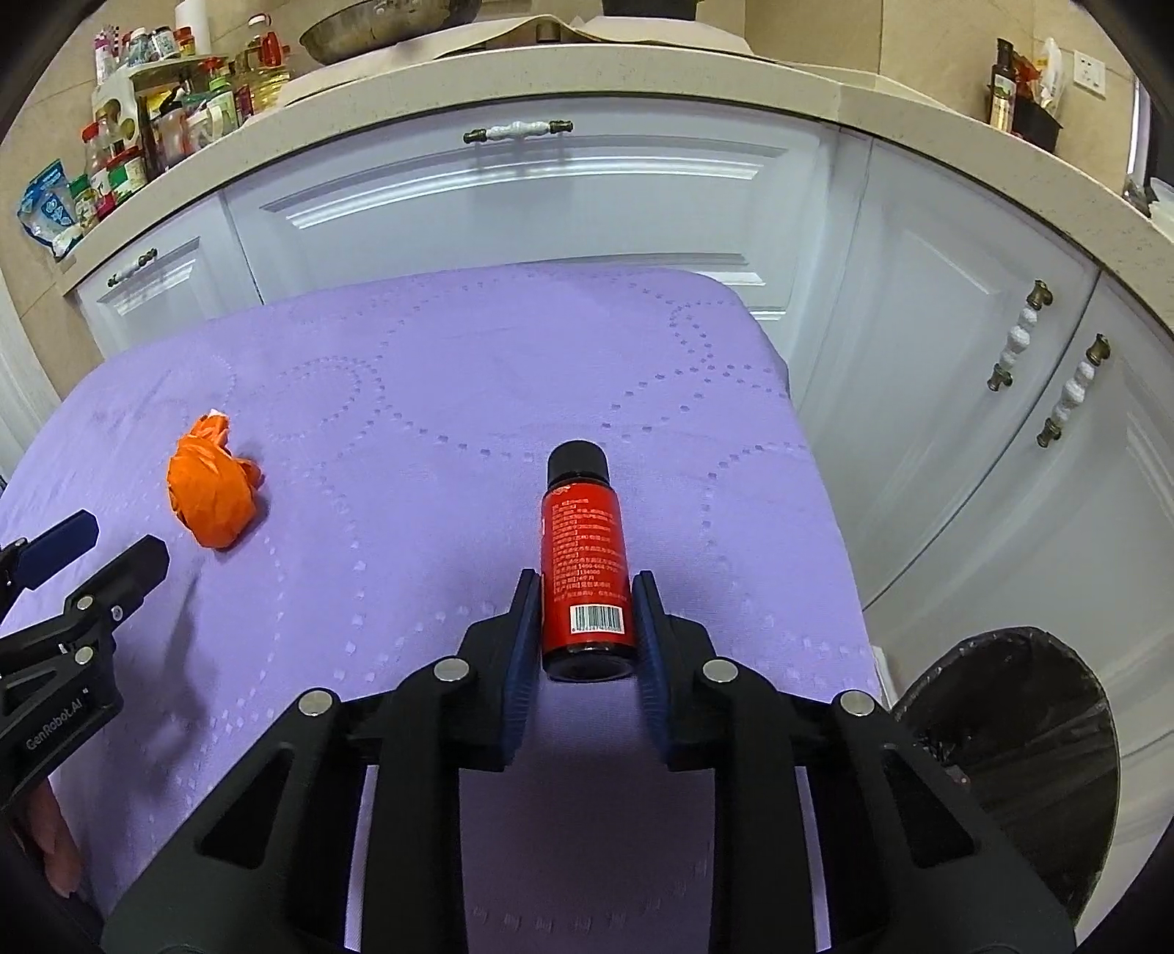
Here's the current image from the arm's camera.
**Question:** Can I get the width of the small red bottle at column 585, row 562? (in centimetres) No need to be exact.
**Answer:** 2 cm.

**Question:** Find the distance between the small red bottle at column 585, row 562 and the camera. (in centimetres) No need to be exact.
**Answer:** 11 cm.

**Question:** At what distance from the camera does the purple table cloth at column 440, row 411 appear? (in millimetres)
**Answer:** 184 mm.

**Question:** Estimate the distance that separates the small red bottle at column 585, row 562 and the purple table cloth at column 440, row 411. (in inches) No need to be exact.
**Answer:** 4 in.

